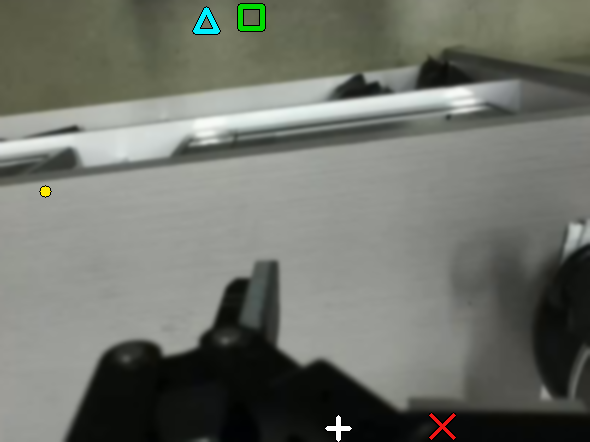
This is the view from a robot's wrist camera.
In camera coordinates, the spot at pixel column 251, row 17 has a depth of 142.0 cm.
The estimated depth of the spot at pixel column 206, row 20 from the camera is 142.1 cm.
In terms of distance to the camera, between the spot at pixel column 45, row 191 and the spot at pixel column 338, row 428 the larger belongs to the spot at pixel column 45, row 191.
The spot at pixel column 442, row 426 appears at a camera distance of 9.0 cm.
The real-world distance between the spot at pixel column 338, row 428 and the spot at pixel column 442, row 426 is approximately 1.9 cm.
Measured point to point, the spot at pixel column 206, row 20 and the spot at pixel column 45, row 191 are 100.2 cm apart.
